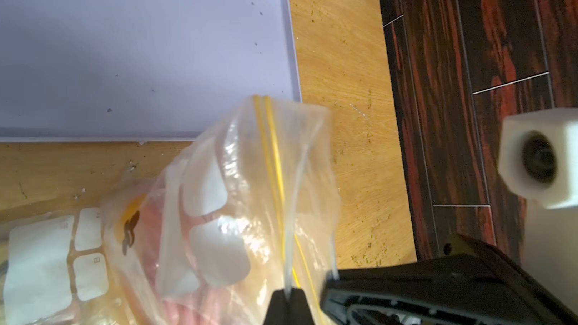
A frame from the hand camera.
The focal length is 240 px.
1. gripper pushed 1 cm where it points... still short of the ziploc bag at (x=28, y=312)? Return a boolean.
true
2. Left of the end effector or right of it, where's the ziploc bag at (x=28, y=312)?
It's left for the ziploc bag at (x=28, y=312).
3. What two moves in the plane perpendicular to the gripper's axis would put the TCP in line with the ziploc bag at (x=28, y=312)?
It's 14.3 cm left and 4.1 cm down in the gripper's frame.
